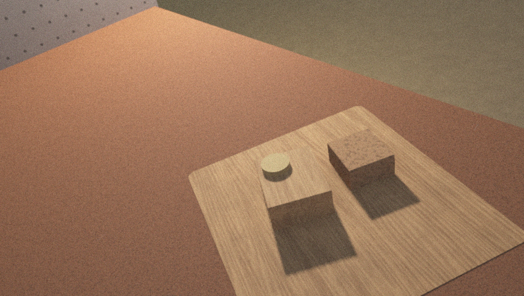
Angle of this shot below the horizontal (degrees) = 37°
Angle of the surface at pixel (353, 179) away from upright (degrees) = 1°
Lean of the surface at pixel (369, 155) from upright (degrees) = 90°
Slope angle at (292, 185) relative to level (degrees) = 0°
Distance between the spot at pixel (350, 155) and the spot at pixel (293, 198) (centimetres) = 11 centimeters
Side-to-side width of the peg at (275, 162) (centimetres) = 4 centimeters
